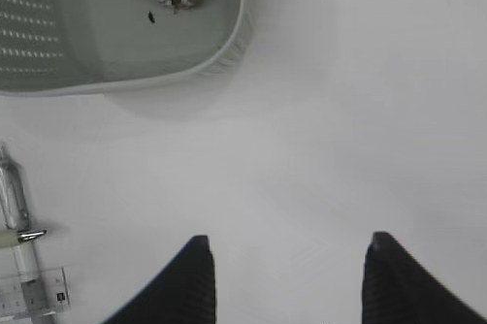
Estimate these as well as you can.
How far off is the ruler from the fingertips in each gripper direction?
[a] left 187 mm, then up 156 mm, then forward 160 mm
[b] right 187 mm, then up 156 mm, then forward 160 mm
[c] right 187 mm, then down 156 mm, then forward 160 mm
[d] left 187 mm, then down 156 mm, then forward 160 mm
d
